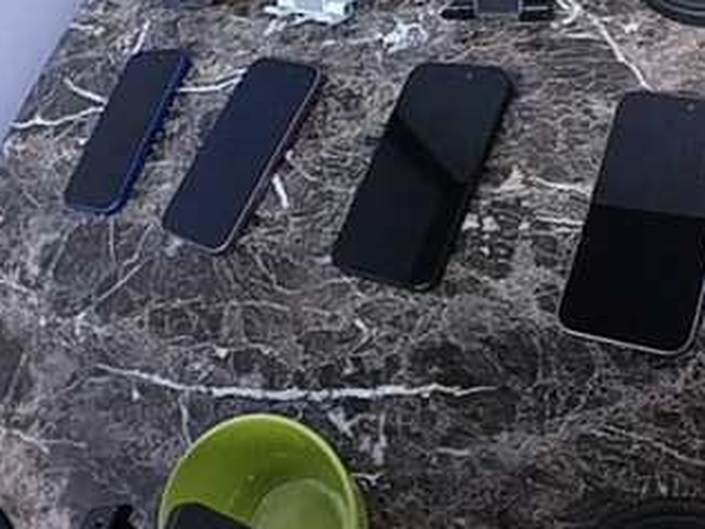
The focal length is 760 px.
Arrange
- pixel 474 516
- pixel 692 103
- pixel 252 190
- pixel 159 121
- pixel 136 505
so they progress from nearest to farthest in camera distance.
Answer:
1. pixel 474 516
2. pixel 692 103
3. pixel 136 505
4. pixel 252 190
5. pixel 159 121

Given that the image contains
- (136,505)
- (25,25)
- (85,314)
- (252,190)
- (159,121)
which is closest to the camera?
(136,505)

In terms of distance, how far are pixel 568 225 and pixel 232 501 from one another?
0.772ft

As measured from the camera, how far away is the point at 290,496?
0.392 meters

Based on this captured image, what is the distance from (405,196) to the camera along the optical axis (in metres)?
0.445

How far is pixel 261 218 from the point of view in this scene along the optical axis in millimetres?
496

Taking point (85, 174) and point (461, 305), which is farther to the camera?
point (85, 174)

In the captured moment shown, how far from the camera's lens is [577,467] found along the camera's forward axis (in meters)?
0.346

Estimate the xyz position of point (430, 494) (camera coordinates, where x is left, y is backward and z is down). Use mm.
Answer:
(-38, -373, 116)

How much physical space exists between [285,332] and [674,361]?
0.222m

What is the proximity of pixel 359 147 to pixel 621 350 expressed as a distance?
0.705 feet

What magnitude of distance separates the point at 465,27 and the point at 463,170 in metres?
0.116

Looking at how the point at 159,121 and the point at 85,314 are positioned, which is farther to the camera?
the point at 159,121

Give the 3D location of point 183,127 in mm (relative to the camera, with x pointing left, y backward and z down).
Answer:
(130, -568, -103)

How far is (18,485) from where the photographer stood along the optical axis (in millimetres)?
500

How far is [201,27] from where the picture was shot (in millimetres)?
614

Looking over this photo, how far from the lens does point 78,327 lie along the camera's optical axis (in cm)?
53.2

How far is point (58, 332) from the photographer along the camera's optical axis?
1.772ft

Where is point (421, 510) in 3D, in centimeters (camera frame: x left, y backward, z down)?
(-3.3, -37.2, 12.4)

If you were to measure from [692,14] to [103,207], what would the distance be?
436 millimetres

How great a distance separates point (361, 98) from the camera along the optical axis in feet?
1.641

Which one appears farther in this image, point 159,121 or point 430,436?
point 159,121

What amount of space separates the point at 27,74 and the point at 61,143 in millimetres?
167
